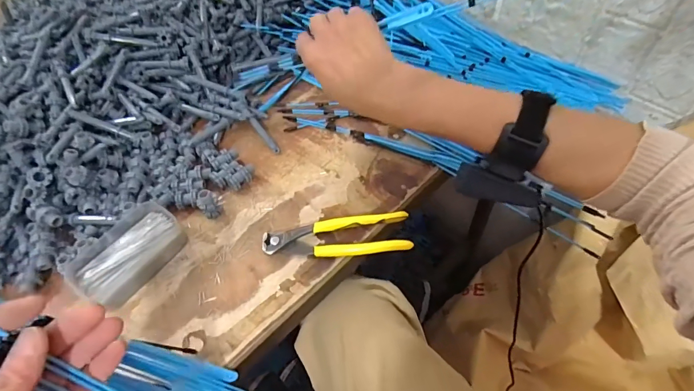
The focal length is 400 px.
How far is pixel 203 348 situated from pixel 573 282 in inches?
21.99

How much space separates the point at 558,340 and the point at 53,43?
3.018 ft

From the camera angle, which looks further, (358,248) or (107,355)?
(358,248)

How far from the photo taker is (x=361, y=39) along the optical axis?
1.173ft

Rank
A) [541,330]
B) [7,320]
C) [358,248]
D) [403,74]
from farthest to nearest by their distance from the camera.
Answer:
[541,330] → [358,248] → [403,74] → [7,320]

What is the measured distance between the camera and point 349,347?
0.45 m

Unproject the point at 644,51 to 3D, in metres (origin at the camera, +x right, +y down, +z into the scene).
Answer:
(0.412, -0.199, 0.549)

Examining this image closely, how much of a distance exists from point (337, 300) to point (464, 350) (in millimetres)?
398

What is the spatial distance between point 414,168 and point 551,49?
33.1cm

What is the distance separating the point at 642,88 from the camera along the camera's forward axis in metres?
0.57

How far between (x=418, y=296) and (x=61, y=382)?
891 mm

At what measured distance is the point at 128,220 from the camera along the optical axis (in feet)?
1.55

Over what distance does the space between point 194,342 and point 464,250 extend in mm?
867

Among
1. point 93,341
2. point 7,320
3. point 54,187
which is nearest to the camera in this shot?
point 7,320

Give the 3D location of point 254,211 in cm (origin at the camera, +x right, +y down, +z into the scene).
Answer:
(-11.6, 2.0, 49.4)

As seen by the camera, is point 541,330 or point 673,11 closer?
point 673,11

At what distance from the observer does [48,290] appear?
0.45m

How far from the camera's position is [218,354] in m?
0.39

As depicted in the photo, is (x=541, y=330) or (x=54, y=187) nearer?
(x=54, y=187)

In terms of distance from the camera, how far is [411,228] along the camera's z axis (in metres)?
1.07

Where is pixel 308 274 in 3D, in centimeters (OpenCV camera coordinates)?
(-4.2, 8.6, 43.7)

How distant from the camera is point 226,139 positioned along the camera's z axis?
575 mm

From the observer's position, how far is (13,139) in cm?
49.6
